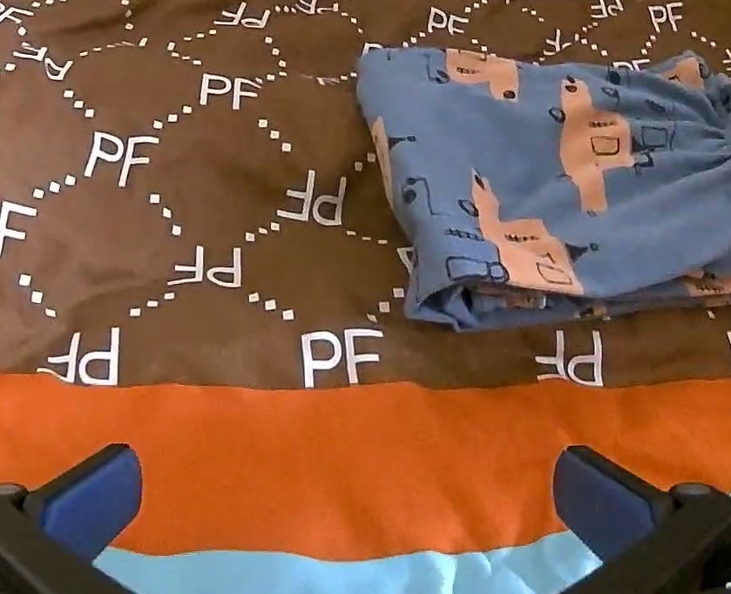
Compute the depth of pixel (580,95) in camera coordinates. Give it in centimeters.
31.5 cm
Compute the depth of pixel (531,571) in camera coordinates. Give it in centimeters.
19.1 cm
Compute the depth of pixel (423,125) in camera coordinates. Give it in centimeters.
29.8 cm
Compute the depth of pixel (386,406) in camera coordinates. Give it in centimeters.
24.1 cm
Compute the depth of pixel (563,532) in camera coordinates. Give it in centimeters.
20.2 cm
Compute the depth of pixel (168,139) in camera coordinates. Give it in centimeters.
29.7 cm
